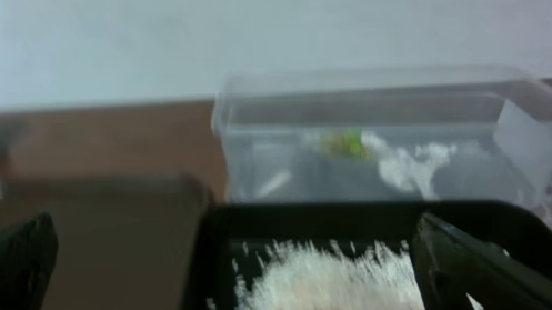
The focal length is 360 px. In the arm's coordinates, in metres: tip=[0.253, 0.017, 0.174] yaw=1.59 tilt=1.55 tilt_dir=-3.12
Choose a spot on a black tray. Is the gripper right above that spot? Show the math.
Black tray: at (322, 220)
Spot straight below the gripper: below the picture
Error right in the picture ≈ 0.062 m
Error up in the picture ≈ 0.175 m
Picture right, in the arm's axes = (cos(yaw), sin(yaw)) = (cos(1.59), sin(1.59)) = (-0.019, 1.000)
Picture up, in the arm's axes = (-sin(yaw), cos(yaw)) = (-1.000, -0.019)
Move = error right * picture right + error up * picture up = 0.062 * (-0.019, 1.000) + 0.175 * (-1.000, -0.019) = (-0.176, 0.059) m
New position = tip + move = (0.253, 0.017) + (-0.176, 0.059) = (0.077, 0.076) m
Distance to move = sqrt((-0.176)^2 + 0.059^2) = 0.186 m
Lined up (within 0.02 m)? 0.186 >= 0.02, so no
